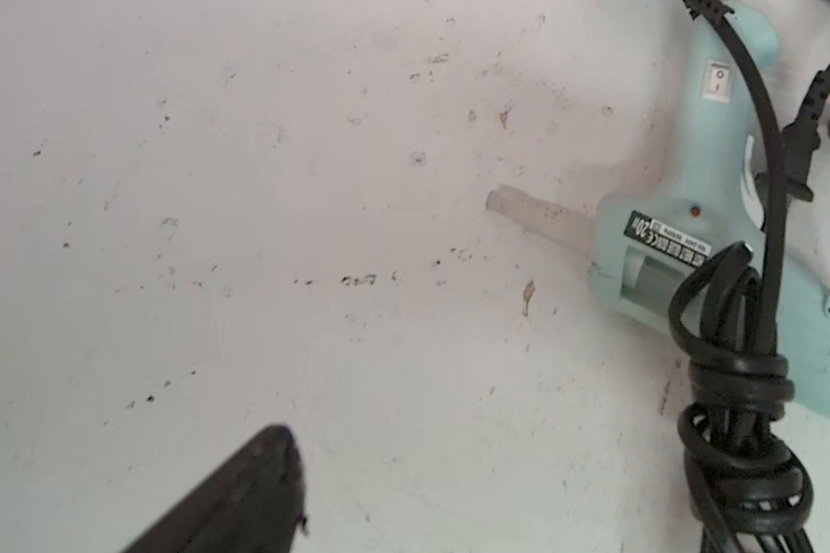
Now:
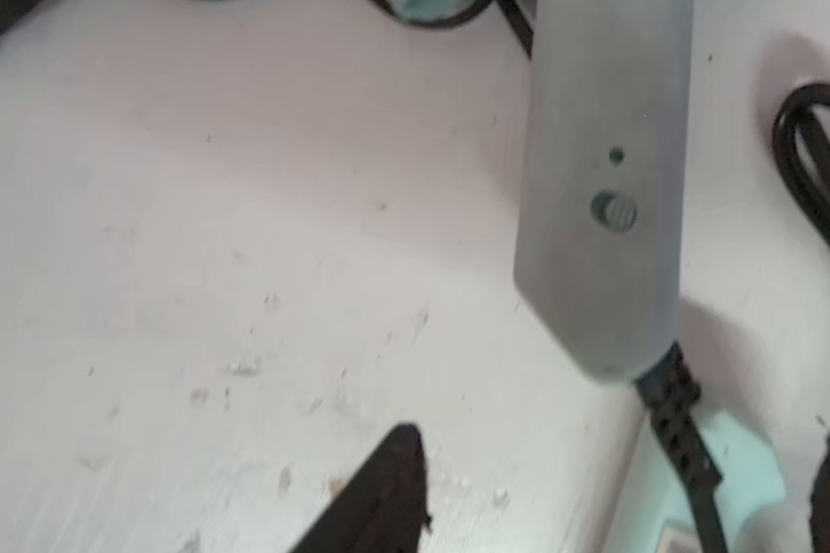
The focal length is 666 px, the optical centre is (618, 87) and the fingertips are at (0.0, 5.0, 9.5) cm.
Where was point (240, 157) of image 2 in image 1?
out of view
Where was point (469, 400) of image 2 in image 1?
[578, 58]
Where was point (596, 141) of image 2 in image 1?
out of view
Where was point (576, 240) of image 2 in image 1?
out of view
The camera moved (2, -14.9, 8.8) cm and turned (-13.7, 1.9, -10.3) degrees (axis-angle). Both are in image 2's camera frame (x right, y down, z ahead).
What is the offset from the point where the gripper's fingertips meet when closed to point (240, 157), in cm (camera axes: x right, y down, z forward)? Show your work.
Match in image 1: out of view, so can't triangulate
Depth ≈ 16.7 cm
Right of the camera ≈ -9.5 cm
Down from the camera ≈ 1.6 cm
Offset = (right, down, depth) − fingertips = (-9.5, 1.6, 16.7) − (0.0, 5.0, 9.5) = (-9.5, -3.4, 7.2) cm
Would closing now pinch that exact spot? no
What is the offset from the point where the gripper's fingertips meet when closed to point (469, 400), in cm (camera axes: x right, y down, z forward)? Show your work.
Match in image 1: (578, 58)
Lens distortion: small
With the camera's turn undone = (578, 58) rotated by (13.7, -1.9, 10.3) degrees = (575, -115)
Disparity in y = -115 − 400 = -515 px
Pixels from centre = -115 − 87 = -202 px
Depth = (focal length × move down − pixels from centre × move ahead) / disparity = (666 × (-14.9) − (-202) × 8.8) / (-515) = (-9923.4 − (-1777.6)) / (-515) = -8145.8 / (-515) = 15.8 cm
Right of the camera ≈ -3.5 cm
Down from the camera ≈ 7.0 cm
Offset = (right, down, depth) − fingertips = (-3.5, 7.0, 15.8) − (0.0, 5.0, 9.5) = (-3.5, 2.0, 6.3) cm
Would closing now pinch that exact spot? no
